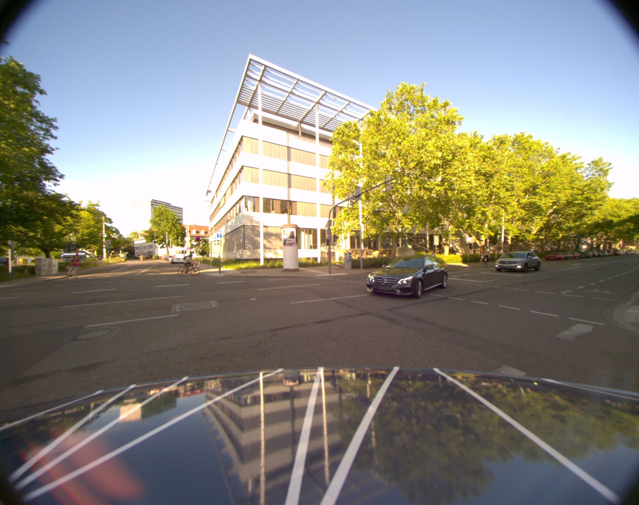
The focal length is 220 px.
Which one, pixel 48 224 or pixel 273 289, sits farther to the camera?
pixel 48 224

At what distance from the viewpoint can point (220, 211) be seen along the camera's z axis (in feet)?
163

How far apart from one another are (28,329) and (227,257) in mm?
36326

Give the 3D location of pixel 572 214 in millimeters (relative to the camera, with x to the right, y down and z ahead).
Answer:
(51674, -8255, 46016)

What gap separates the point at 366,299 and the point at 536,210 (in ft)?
175

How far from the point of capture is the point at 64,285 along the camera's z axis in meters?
13.7

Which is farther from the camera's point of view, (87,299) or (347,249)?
(347,249)

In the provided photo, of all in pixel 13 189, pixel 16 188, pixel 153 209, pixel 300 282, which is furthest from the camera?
pixel 153 209

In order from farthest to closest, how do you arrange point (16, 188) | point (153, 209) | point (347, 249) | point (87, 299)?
point (153, 209) → point (347, 249) → point (16, 188) → point (87, 299)

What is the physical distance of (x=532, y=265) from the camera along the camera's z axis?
54.2 ft

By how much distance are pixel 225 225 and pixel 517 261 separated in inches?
1685

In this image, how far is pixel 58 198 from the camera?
20.4 m

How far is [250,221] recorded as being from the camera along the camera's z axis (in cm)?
2844

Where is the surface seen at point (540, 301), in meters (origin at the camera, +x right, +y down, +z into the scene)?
(7.76, 1.66, 7.93)

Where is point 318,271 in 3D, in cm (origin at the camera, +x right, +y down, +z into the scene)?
(-16, 148, 2045)

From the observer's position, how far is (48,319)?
606cm

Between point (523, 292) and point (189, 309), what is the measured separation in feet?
43.3

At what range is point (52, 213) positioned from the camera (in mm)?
19706

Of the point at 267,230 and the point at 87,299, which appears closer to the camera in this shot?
the point at 87,299

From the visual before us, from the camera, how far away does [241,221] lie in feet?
94.5

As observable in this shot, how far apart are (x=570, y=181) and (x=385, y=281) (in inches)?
1915

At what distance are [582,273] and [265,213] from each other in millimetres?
30870

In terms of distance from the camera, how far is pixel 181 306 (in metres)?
7.39
